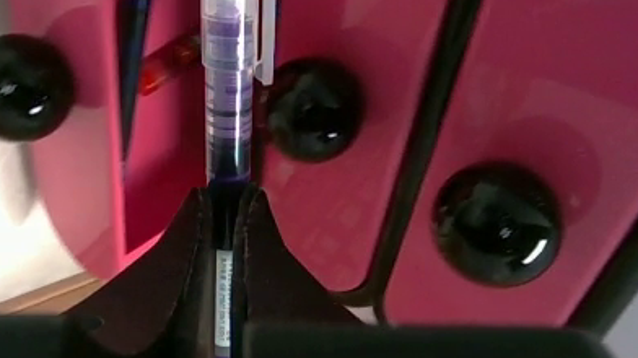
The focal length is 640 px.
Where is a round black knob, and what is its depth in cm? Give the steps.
Position in the image: (18, 82)
Opposite edges: (17, 34), (17, 140)
Span in the image = 140 - 34 = 106 px
Real span ≈ 2.9 cm
Distance = focal length × real span / span in the image = 640 × 2.9 / 106 = 17.5 cm
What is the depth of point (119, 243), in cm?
20.9
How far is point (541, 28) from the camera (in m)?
0.14
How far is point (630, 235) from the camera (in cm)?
14.4
